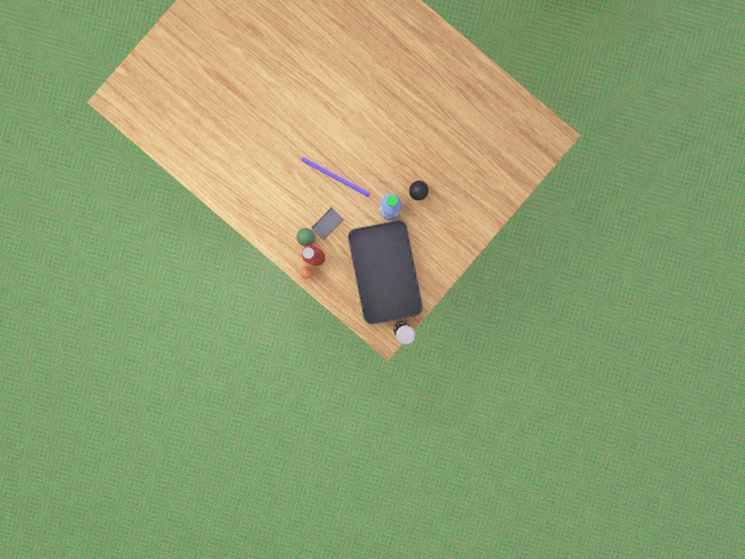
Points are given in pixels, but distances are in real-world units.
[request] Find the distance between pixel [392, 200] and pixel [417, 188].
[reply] Roughly 0.12 metres
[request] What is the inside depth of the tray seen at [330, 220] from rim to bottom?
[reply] Roughly 0.01 metres
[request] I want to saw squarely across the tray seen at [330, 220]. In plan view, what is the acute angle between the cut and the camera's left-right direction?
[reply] Roughly 41 deg
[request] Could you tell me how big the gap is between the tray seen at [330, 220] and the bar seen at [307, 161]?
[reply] Roughly 0.08 metres
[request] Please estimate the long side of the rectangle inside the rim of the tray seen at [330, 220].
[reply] Roughly 0.09 metres
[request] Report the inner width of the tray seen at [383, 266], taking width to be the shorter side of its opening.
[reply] Roughly 0.18 metres
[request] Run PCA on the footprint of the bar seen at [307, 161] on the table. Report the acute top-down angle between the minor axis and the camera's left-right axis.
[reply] Roughly 66 deg
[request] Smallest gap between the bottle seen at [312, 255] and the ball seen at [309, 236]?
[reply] Roughly 0.01 metres
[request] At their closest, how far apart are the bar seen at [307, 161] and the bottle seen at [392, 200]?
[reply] Roughly 0.05 metres
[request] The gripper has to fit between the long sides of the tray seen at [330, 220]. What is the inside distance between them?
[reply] Roughly 0.05 metres
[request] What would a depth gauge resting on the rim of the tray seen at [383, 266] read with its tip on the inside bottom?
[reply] Roughly 0.03 metres
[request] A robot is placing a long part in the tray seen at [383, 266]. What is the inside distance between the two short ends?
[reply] Roughly 0.29 metres
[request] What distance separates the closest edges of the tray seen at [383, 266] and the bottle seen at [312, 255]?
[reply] Roughly 0.08 metres
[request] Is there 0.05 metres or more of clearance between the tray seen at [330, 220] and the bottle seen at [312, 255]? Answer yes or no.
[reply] No
